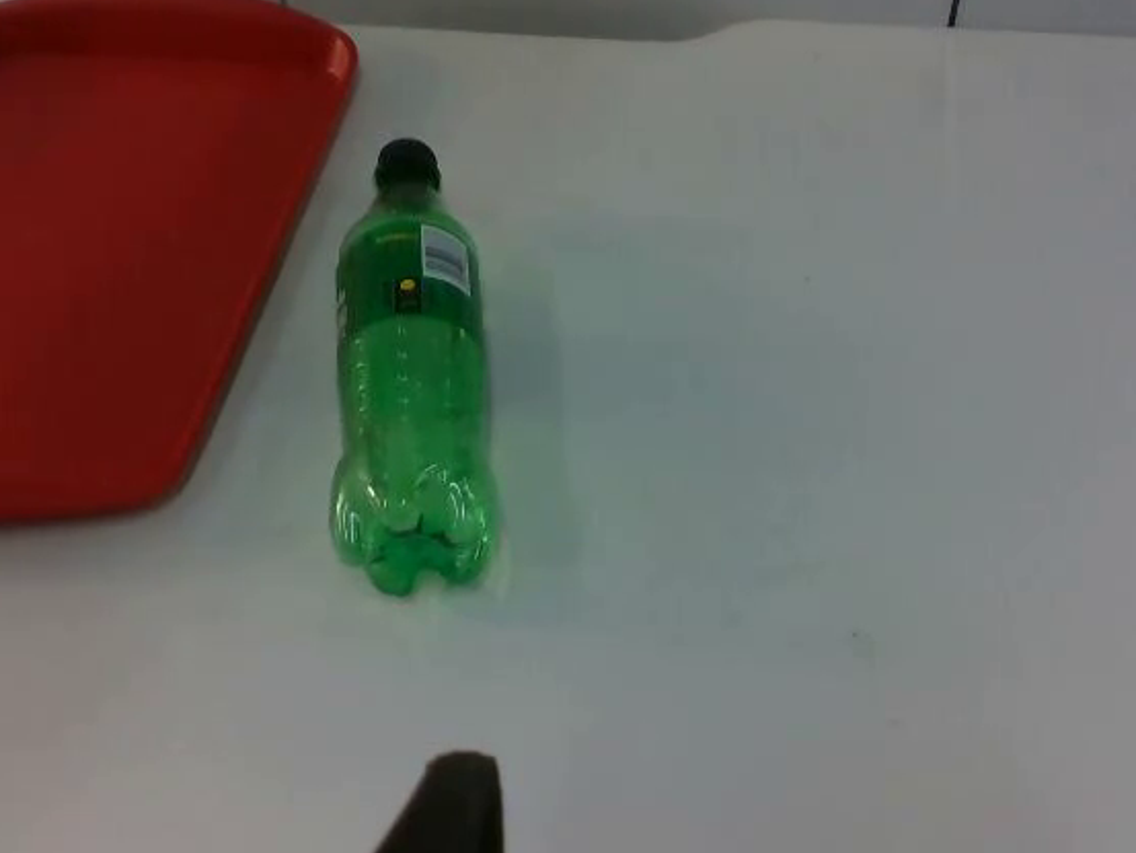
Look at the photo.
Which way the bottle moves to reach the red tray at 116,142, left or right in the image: left.
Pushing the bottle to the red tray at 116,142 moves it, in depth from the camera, farther
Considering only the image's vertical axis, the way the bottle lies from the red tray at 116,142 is down.
